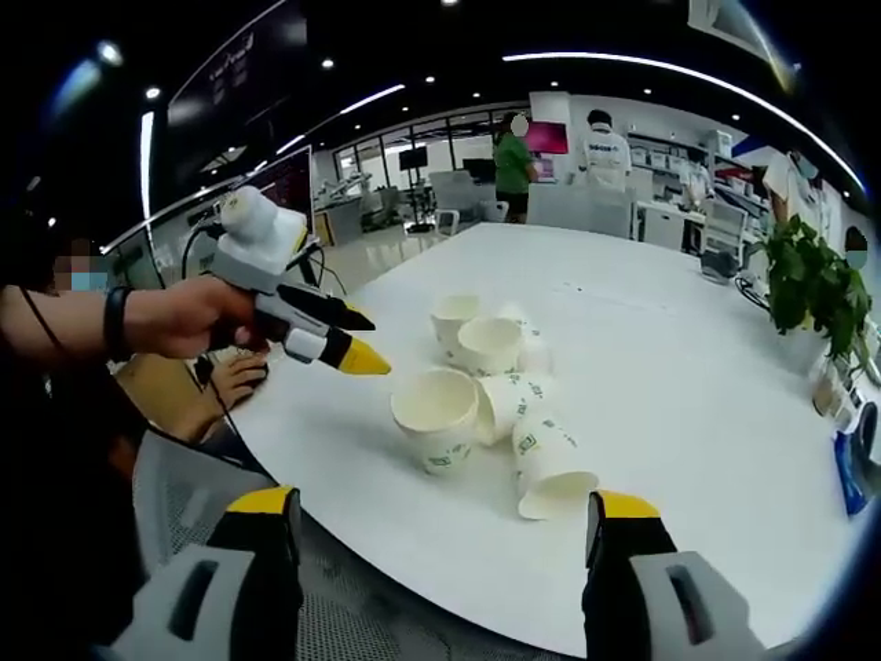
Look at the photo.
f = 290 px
In this image, is the white paper cup at pixel column 435, row 402 narrower than 3 cm? (Y/N)
N
Next: overall length of the white paper cup at pixel column 435, row 402. [centimetres] A rough figure will do.
Approx. 10 cm
what depth is the white paper cup at pixel column 435, row 402 at
[centimetres] A rough figure will do.
Approx. 26 cm
